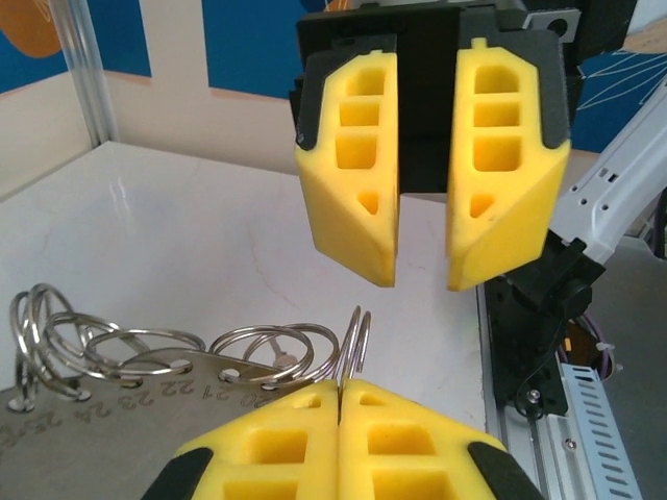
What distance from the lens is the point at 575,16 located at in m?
0.135

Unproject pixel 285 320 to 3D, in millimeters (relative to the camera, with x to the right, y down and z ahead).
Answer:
(-57, 82, 477)

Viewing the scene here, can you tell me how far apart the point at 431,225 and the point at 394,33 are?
0.553 metres

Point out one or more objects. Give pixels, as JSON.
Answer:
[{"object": "keyring", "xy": [360, 331]}, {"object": "numbered metal plate", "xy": [126, 401]}]

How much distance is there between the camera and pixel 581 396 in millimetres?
426

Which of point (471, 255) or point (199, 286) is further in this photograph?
point (199, 286)

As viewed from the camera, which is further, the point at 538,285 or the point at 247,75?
the point at 247,75

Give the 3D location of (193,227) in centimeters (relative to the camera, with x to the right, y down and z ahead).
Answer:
(-20.7, -3.2, 60.3)

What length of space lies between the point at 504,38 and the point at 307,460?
113 mm

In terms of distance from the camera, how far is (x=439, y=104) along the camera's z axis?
141 mm

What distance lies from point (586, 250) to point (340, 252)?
1.147ft

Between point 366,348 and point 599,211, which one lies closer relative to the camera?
point 599,211

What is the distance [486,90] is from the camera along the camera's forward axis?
0.108 meters

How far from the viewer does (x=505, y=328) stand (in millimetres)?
453

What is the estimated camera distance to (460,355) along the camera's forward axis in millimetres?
456

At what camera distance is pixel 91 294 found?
0.481 metres

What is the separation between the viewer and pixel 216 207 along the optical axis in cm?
64.8

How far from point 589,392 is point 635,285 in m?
0.241
